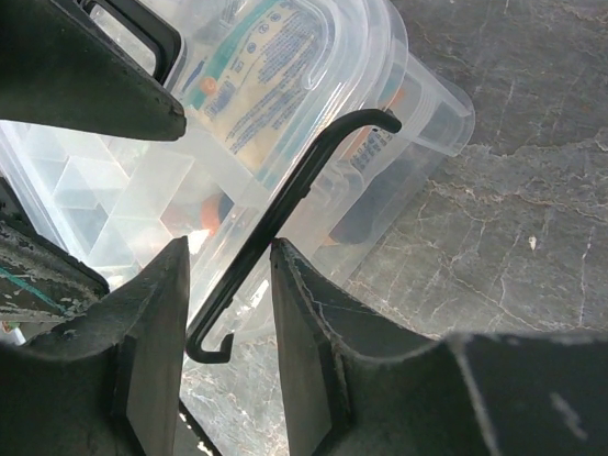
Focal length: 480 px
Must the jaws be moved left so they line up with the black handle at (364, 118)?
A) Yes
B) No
B
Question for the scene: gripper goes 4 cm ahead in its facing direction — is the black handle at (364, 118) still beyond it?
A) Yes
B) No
B
